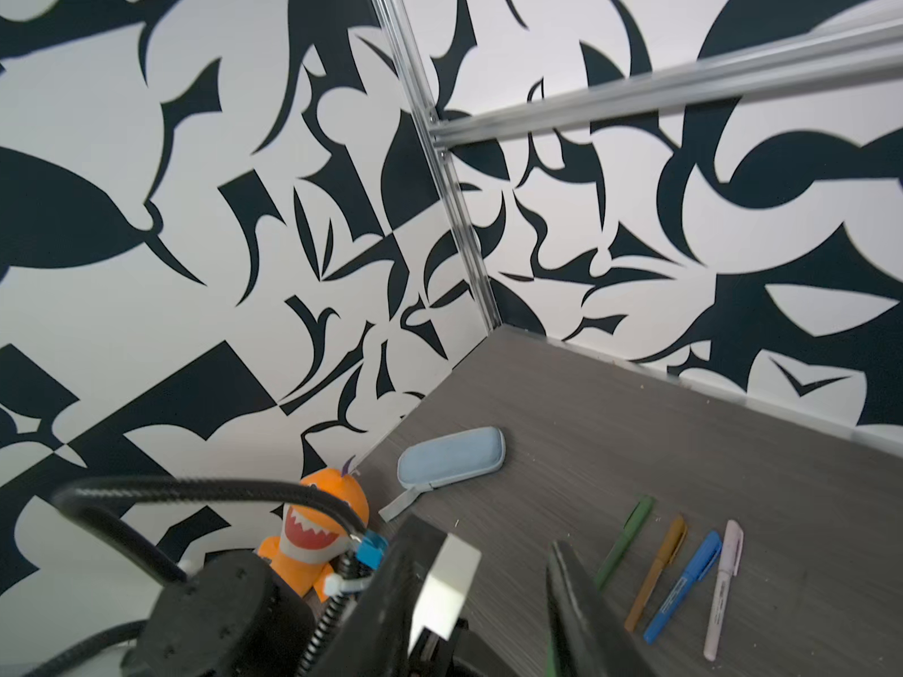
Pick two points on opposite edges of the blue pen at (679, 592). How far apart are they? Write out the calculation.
Real size ≈ 13.5 cm
Opposite edges: (645, 641), (719, 537)
Size in the image = √((719 - 645)² + (641 - 537)²) = 128 px
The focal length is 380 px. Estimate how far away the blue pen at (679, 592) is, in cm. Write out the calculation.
Distance = focal length × real size / size in the image = 380 × 13.5 / 128 = 40.1 cm
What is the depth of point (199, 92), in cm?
48.2
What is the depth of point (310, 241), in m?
0.619
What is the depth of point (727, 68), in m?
0.372
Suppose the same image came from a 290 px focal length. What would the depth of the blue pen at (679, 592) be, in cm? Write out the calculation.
Distance = focal length × real size / size in the image = 290 × 13.5 / 128 = 30.6 cm
